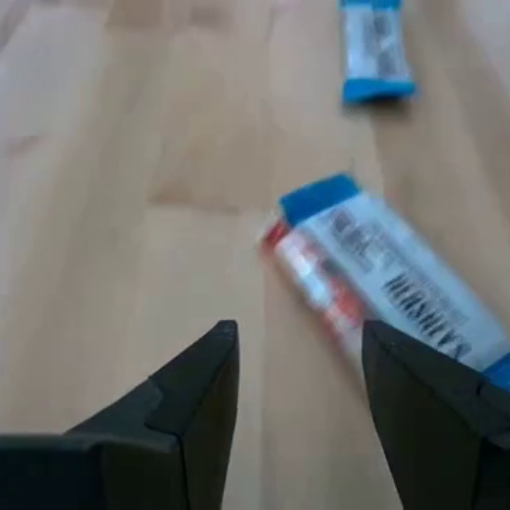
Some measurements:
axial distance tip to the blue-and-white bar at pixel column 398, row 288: 3.5 cm.
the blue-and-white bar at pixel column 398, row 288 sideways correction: Right: 3.3 cm.
